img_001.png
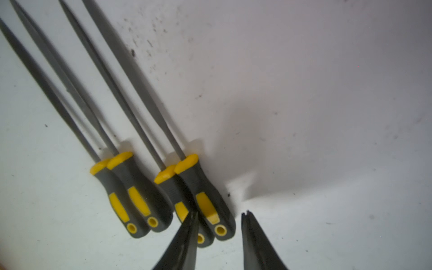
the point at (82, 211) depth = 136mm.
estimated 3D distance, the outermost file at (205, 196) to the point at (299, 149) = 64mm.
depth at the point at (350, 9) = 71mm.
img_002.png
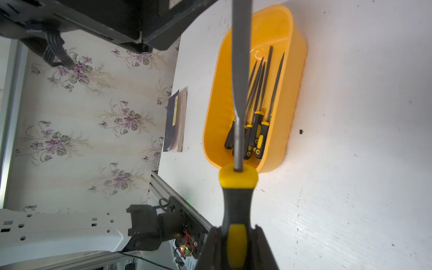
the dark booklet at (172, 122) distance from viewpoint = 579mm.
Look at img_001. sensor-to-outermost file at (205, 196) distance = 96mm.
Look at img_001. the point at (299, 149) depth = 93mm.
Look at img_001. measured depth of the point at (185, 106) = 95mm.
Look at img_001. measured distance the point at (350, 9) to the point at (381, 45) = 22mm.
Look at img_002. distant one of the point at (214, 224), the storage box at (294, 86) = The point at (214, 224).
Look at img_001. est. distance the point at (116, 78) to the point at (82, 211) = 119mm.
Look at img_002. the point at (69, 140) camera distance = 586mm.
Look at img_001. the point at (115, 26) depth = 89mm.
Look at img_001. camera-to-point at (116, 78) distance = 97mm.
